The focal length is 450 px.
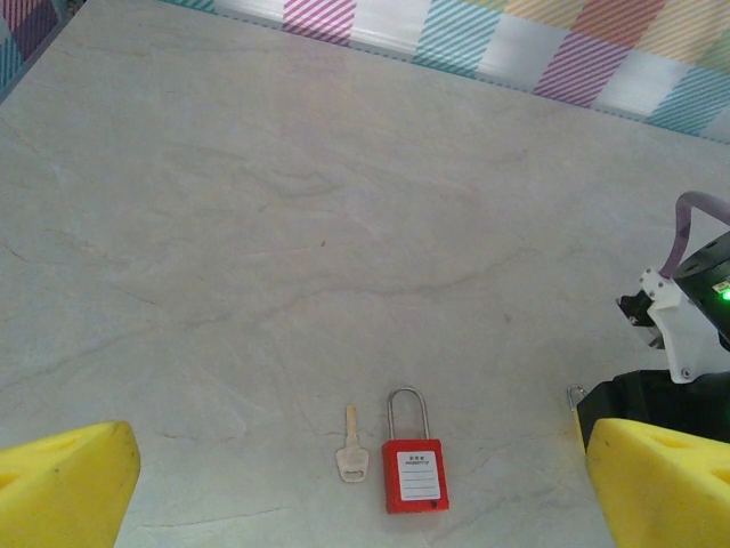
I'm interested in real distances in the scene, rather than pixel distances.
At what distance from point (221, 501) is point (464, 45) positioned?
573mm

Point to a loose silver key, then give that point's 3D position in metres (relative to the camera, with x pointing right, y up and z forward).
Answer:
[351,452], at (-0.005, -0.126, 0.317)

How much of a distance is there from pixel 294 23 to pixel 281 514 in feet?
1.814

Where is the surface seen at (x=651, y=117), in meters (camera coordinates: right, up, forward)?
(0.420, 0.227, 0.634)

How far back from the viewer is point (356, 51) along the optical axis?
1.868ft

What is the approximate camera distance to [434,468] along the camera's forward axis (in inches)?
11.96

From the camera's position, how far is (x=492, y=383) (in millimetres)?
368

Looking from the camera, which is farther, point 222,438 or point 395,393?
point 395,393

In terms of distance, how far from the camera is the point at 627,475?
0.266 ft

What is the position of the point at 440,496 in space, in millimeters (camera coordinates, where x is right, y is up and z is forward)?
(55, -146, 295)

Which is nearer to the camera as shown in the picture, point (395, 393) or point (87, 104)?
point (395, 393)

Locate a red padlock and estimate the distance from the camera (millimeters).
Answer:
(415,475), 299 millimeters

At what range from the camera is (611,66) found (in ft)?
1.904

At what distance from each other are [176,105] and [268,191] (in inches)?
5.67

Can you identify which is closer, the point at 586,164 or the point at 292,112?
the point at 292,112

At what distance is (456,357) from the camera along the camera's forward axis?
37.3 centimetres

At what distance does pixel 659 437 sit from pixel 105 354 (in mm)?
336

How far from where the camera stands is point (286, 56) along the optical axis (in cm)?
53.6

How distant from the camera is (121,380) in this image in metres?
0.311
